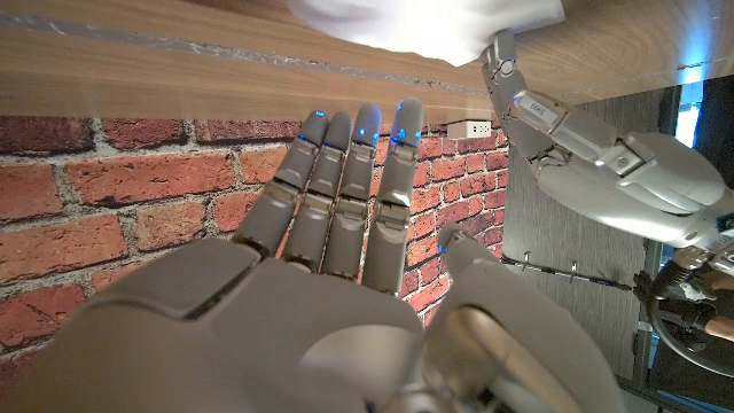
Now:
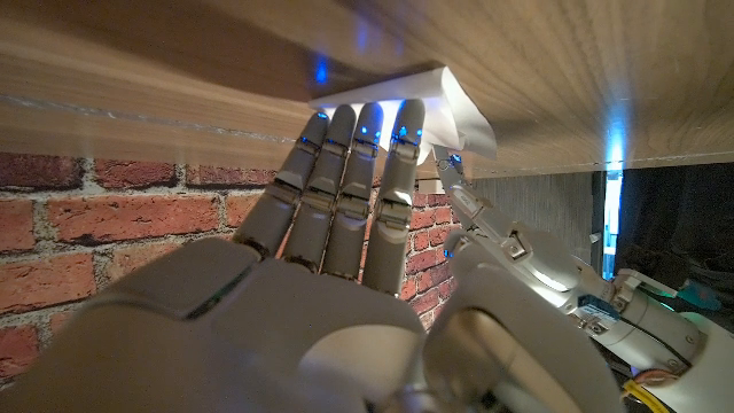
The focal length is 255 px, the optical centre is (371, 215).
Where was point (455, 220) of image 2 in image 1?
[491, 167]
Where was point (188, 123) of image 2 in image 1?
[152, 35]
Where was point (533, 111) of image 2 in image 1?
out of view
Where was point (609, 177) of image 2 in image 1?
[682, 107]
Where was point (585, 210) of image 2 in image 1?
hidden
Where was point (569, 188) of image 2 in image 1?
[628, 124]
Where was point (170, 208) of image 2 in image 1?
[184, 167]
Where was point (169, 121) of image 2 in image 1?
[128, 33]
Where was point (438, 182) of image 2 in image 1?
[469, 125]
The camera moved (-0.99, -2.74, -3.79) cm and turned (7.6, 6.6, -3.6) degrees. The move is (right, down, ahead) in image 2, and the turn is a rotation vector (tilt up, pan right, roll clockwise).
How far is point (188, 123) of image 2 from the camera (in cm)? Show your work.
Same point in image 1: (152, 35)
Lens distortion: small, but non-square pixels can throw off triangulation
Depth by eye ~ 19.5 cm
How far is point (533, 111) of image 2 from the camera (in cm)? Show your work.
Same point in image 1: out of view, so can't triangulate
Depth by eye ~ 18.3 cm
